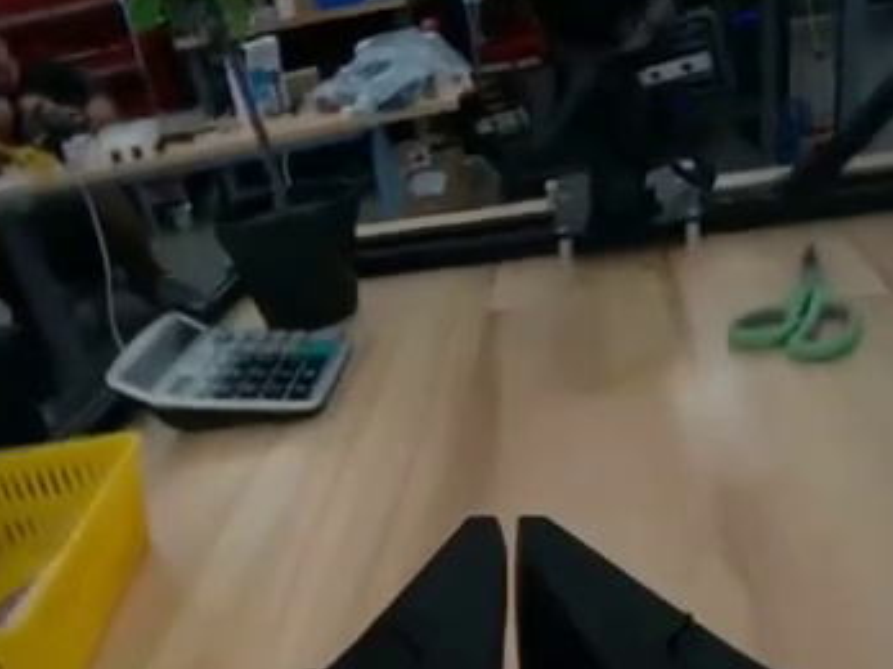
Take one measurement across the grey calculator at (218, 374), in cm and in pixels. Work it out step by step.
Physical span ≈ 14.9 cm
Edge pixels: (115, 364), (333, 387)
Span in pixels = √((333 - 115)² + (387 - 364)²) = 219 px
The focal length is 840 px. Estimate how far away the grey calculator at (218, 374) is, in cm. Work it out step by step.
Depth = focal length × physical span / span in pixels = 840 × 14.9 / 219 = 57.2 cm
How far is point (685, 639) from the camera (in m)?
0.071
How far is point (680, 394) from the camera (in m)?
0.484
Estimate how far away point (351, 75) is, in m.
2.408
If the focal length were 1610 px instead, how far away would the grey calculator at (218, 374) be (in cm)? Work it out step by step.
Depth = focal length × physical span / span in pixels = 1610 × 14.9 / 219 = 109.5 cm
